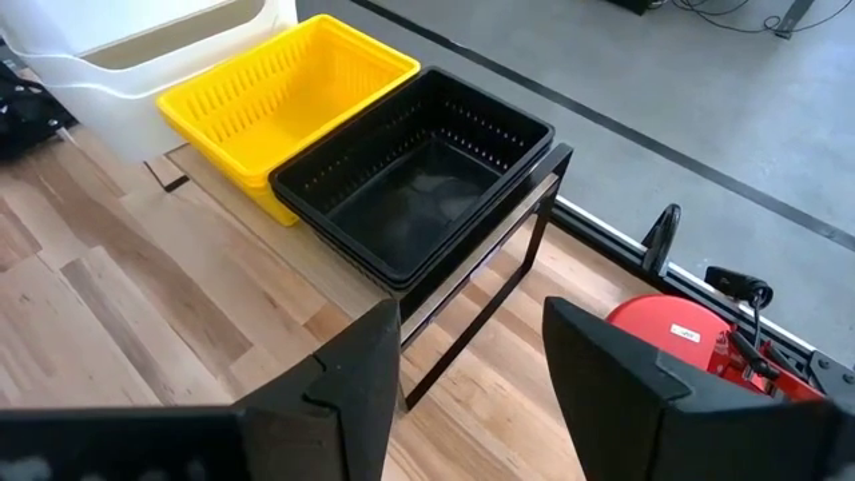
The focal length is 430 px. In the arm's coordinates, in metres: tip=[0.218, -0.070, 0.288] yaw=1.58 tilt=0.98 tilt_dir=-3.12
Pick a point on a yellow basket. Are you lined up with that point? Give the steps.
Yellow basket: pixel (250, 111)
Where the gripper would land if lowered vertically: below the image
Gap right in the image ≈ -0.162 m
Gap up in the image ≈ 0.235 m
Image right, in the arm's axes = (cos(yaw), sin(yaw)) = (cos(1.58), sin(1.58)) = (-0.009, 1.000)
Image up, in the arm's axes = (-sin(yaw), cos(yaw)) = (-1.000, -0.009)
Move = gap right * image right + gap up * image up = -0.162 * (-0.009, 1.000) + 0.235 * (-1.000, -0.009) = (-0.234, -0.164) m
New position = tip + move = (0.218, -0.070) + (-0.234, -0.164) = (-0.016, -0.234) m
Distance to move = sqrt((-0.234)^2 + (-0.164)^2) = 0.286 m
Lined up (within 0.02 m)? 0.286 >= 0.02, so no
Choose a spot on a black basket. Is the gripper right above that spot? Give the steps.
Black basket: pixel (408, 171)
Where the gripper would land if lowered vertically: below the image
Gap right in the image ≈ -0.036 m
Gap up in the image ≈ 0.186 m
Image right, in the arm's axes = (cos(yaw), sin(yaw)) = (cos(1.58), sin(1.58)) = (-0.009, 1.000)
Image up, in the arm's axes = (-sin(yaw), cos(yaw)) = (-1.000, -0.009)
Move = gap right * image right + gap up * image up = -0.036 * (-0.009, 1.000) + 0.186 * (-1.000, -0.009) = (-0.186, -0.038) m
New position = tip + move = (0.218, -0.070) + (-0.186, -0.038) = (0.032, -0.108) m
Distance to move = sqrt((-0.186)^2 + (-0.038)^2) = 0.190 m
Lined up (within 0.02 m)? 0.190 >= 0.02, so no
